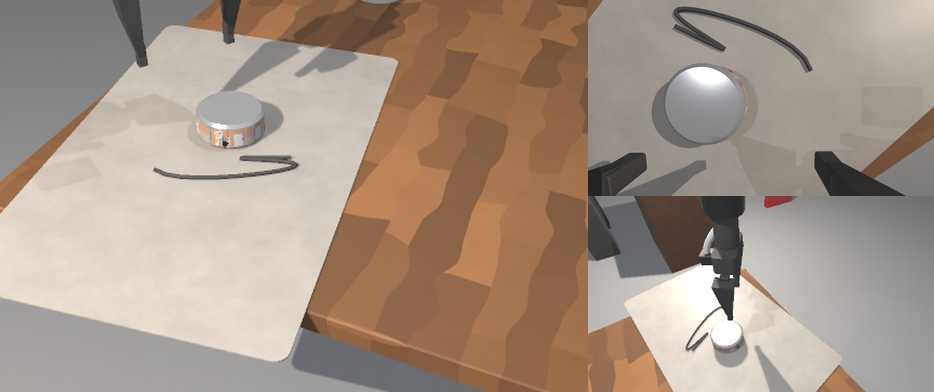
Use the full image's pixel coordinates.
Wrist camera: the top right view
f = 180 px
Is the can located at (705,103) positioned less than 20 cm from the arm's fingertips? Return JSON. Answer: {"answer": true}
